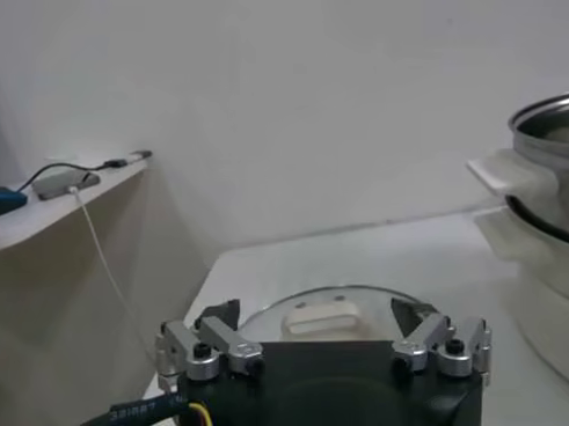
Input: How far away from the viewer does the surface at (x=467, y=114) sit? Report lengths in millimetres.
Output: 633
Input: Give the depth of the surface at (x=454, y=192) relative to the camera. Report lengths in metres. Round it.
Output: 0.68
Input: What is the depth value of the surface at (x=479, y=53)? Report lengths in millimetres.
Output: 600
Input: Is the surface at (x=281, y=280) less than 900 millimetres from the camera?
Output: yes
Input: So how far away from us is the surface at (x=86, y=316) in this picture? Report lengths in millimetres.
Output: 861
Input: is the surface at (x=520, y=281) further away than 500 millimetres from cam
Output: no
